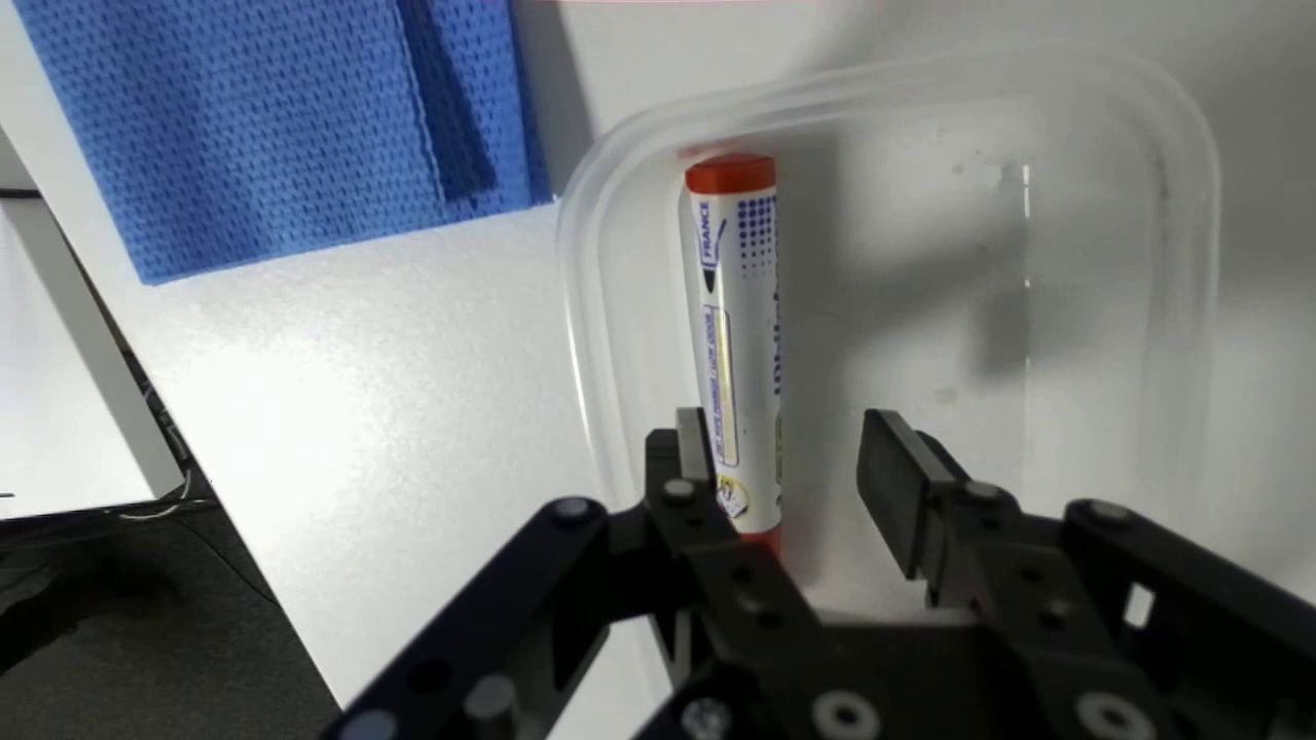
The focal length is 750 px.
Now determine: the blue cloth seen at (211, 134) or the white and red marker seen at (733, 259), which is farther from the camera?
The blue cloth

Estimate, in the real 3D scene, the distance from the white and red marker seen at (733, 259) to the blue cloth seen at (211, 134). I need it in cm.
14.7 centimeters

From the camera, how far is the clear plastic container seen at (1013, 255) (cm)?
18.5 centimeters

